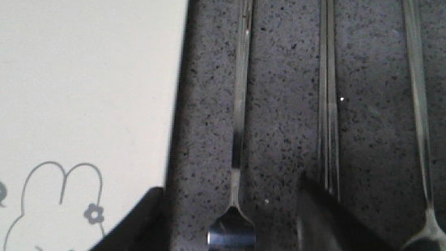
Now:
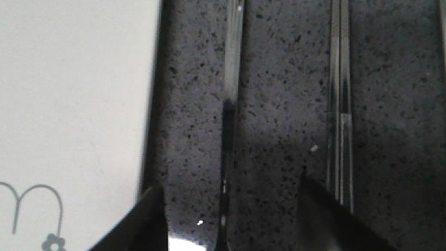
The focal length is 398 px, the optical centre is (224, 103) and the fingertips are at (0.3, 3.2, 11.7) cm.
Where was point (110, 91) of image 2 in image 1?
[143, 87]
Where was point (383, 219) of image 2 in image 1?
[364, 189]
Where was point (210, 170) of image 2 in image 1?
[223, 151]
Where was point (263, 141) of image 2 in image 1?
[266, 127]
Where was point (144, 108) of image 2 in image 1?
[171, 99]
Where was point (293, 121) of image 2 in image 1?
[290, 111]
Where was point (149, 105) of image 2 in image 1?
[174, 100]
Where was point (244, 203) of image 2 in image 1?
[251, 177]
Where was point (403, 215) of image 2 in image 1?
[380, 186]
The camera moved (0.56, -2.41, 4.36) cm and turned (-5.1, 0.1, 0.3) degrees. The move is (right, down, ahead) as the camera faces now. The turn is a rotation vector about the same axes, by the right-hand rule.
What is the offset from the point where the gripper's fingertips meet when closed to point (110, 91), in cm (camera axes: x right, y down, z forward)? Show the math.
Same point in image 1: (143, 87)
Lens distortion: small
With the camera's turn undone = (143, 87) rotated by (5.1, -0.1, -0.3) degrees = (141, 52)
Parallax in y = 52 - 91 = -39 px
Pixels from centre = 52 - 103 = -51 px
Depth = (focal length × move down - pixels from centre × move ahead) / parallax = (398 × (-2.41) - (-51) × 4.36) / (-39) = (-959.18 - (-222.36)) / (-39) = -736.82 / (-39) = 18.9 cm
Right of the camera = (x - centre x) × depth / focal length = (110 - 224) × 18.9 / 398 = -5.4 cm
Down from the camera = (y - centre y) × depth / focal length = (91 - 103) × 18.9 / 398 = -0.6 cm
From the fingertips = (right, down, depth) - fingertips = (-5.4, -0.6, 18.9) - (0.3, 3.2, 11.7) = (-5.7, -3.8, 7.2) cm
Between the fingers? no
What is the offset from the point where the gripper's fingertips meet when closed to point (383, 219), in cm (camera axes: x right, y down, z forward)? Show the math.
Same point in image 1: (364, 189)
Lens distortion: small
With the camera's turn undone = (364, 189) rotated by (5.1, -0.1, -0.3) degrees = (361, 152)
Parallax in y = 152 - 219 = -67 px
Pixels from centre = 152 - 103 = 49 px
Depth = (focal length × move down - pixels from centre × move ahead) / parallax = (398 × (-2.41) - 49 × 4.36) / (-67) = (-959.18 - 213.64) / (-67) = -1172.82 / (-67) = 17.5 cm
Right of the camera = (x - centre x) × depth / focal length = (383 - 224) × 17.5 / 398 = 7.0 cm
Down from the camera = (y - centre y) × depth / focal length = (219 - 103) × 17.5 / 398 = 5.1 cm
From the fingertips = (right, down, depth) - fingertips = (7.0, 5.1, 17.5) - (0.3, 3.2, 11.7) = (6.7, 1.9, 5.8) cm
Between the fingers? no
